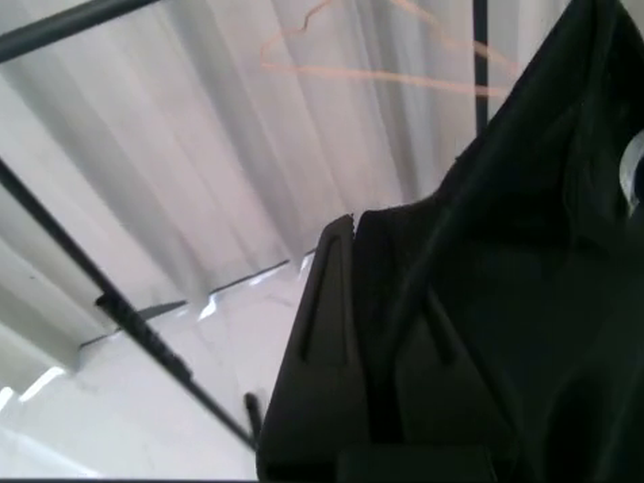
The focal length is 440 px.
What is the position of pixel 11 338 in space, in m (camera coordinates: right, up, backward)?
(-0.994, -0.313, -1.393)

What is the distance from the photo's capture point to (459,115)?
58.50 inches

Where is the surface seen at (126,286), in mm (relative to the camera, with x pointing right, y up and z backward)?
(-707, -163, -1588)

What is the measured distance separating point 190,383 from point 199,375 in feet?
1.960

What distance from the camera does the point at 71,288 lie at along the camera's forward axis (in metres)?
1.504

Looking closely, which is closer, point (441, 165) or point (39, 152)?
point (39, 152)

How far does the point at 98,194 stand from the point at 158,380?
0.653 metres

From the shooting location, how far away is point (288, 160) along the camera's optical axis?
57.16 inches

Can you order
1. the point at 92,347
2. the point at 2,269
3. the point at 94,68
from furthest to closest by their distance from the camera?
the point at 92,347 > the point at 2,269 > the point at 94,68

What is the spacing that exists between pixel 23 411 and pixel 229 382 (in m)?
0.762

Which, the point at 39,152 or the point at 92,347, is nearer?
the point at 39,152

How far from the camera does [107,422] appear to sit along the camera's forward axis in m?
1.406

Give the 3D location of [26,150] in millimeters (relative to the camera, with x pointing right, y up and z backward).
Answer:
(-759, 233, -1120)

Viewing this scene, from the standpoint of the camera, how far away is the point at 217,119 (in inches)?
49.24

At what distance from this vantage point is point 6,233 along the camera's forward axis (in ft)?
4.209

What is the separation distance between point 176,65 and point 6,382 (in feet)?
4.037

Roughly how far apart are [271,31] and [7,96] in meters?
0.644

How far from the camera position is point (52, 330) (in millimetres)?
1522

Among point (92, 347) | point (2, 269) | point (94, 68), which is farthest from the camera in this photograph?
point (92, 347)

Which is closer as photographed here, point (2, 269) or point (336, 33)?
point (336, 33)

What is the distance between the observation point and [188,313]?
65.65 inches

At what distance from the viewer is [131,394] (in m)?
1.463

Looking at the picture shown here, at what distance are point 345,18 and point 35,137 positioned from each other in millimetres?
845
